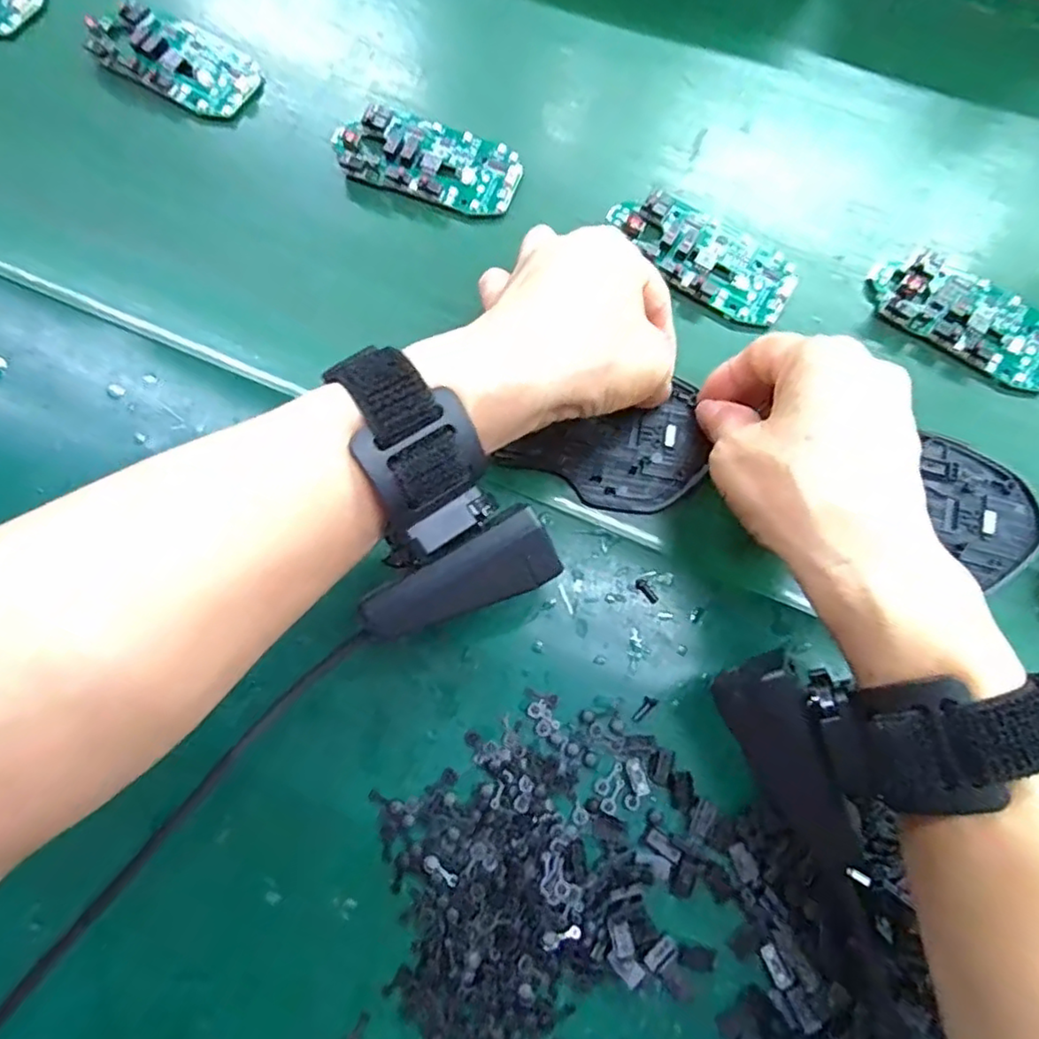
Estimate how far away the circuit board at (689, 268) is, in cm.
31.9
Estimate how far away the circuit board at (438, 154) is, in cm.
32.7
